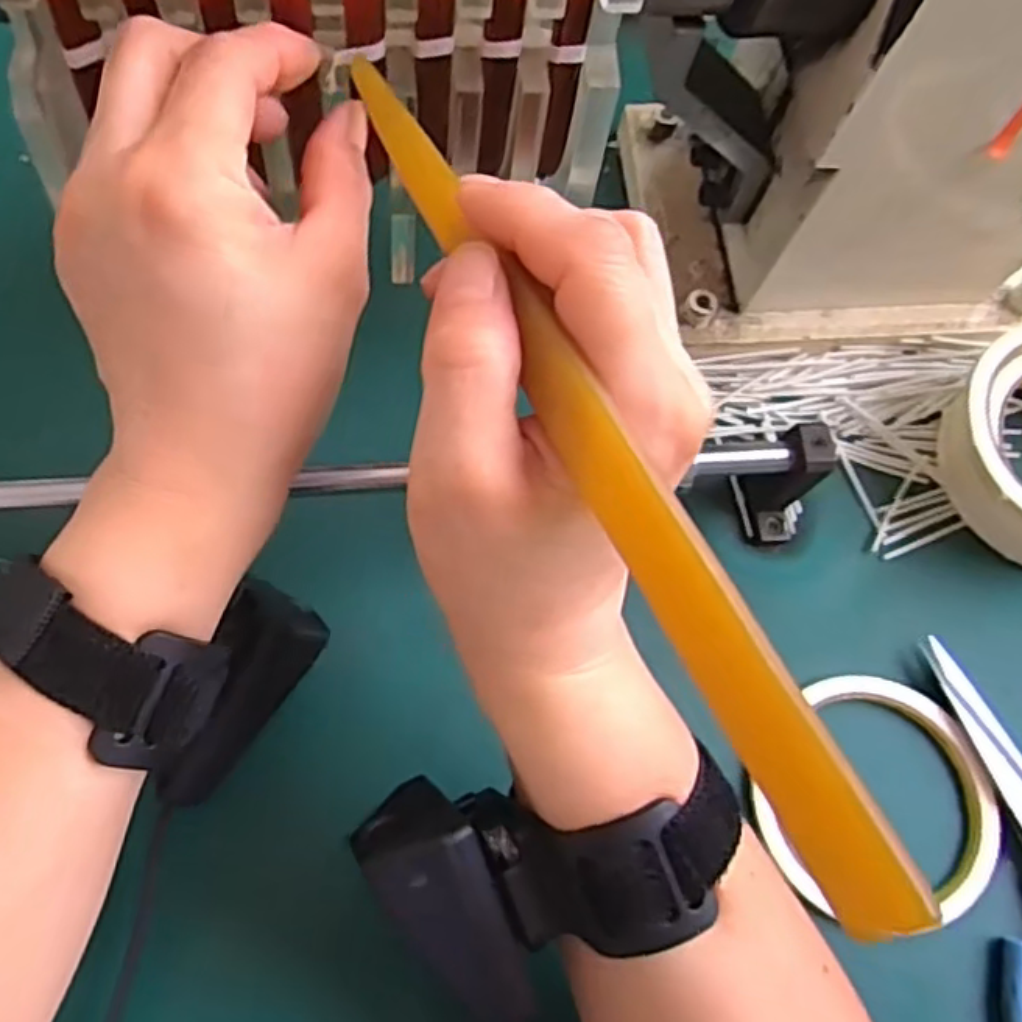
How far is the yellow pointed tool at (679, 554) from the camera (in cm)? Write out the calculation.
Opposite edges: (369, 61), (907, 936)
True size parallel to the image plane ~ 20.9 cm
Apparent size = sqrt((907 - 369)**2 + (936 - 61)**2) = 1027 px
Focal length ~ 880 px
Distance from the camera = focal length * true size / apparent size = 880 * 20.9 / 1027 = 17.9 cm
